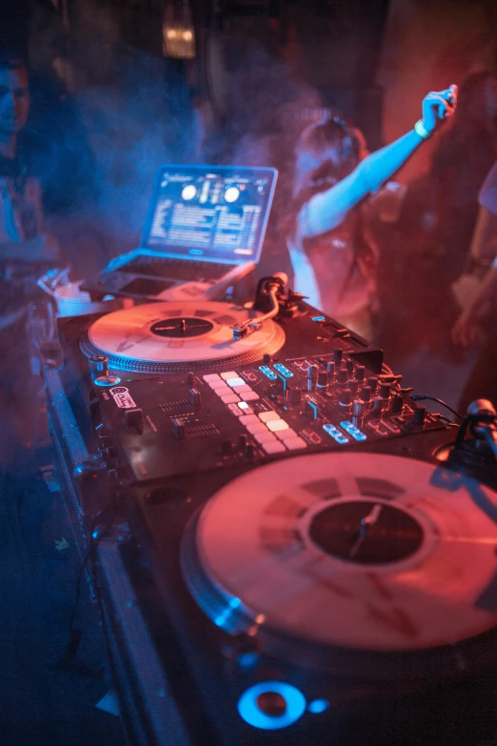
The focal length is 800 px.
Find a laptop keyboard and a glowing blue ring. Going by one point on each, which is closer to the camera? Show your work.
Laptop keyboard: at (176, 269), depth ≈ 166.4 cm
Glowing blue ring: at (268, 719), depth ≈ 77.2 cm
Depths: 77.2 < 166.4
Closer to the camera: glowing blue ring
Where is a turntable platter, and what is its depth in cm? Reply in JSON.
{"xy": [178, 337], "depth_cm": 130.3}
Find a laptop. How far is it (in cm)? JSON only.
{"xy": [195, 234], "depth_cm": 170.9}
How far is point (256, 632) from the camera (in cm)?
80.0
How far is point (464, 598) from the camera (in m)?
0.82
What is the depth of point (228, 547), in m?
0.87
